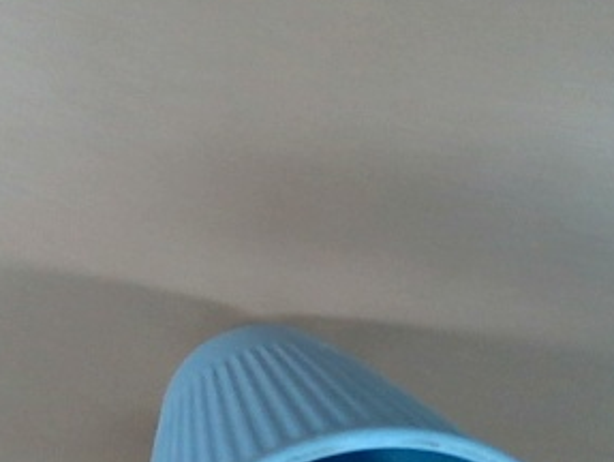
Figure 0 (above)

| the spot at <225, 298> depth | 24.7 cm |
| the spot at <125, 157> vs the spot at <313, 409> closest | the spot at <313, 409> |
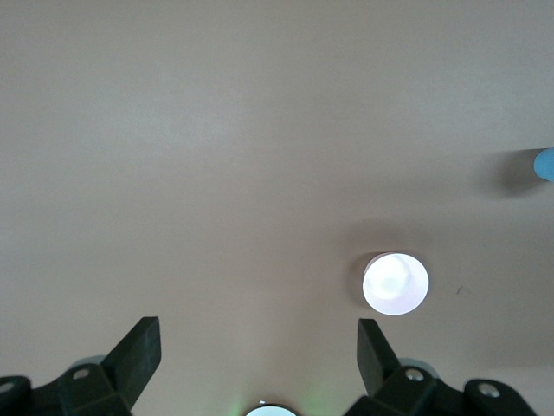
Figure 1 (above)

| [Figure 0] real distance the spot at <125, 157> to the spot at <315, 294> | 6.9 cm |
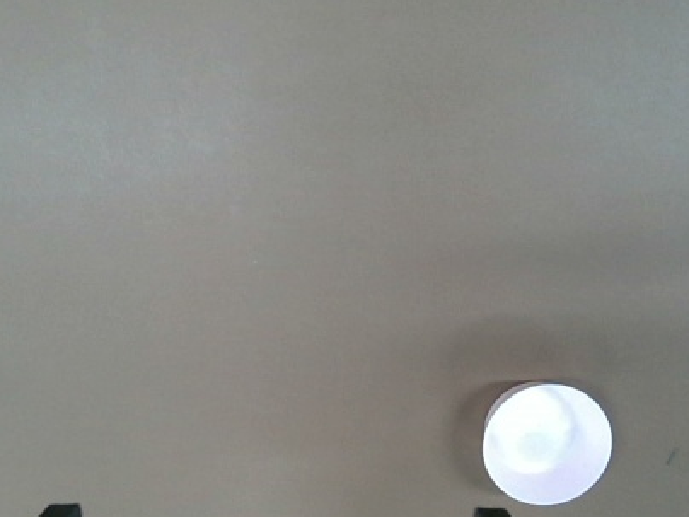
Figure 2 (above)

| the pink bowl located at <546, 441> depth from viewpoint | 64.2 cm |
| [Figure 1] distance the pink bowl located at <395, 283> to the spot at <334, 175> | 23.9 cm |
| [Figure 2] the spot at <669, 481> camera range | 65.3 cm |
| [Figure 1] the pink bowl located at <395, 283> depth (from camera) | 64.2 cm |
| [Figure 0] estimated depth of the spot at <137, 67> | 23.7 cm |
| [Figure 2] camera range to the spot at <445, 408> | 64.4 cm |
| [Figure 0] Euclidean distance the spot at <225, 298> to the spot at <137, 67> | 7.1 cm |
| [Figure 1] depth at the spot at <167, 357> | 69.2 cm |
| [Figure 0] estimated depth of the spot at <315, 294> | 25.0 cm |
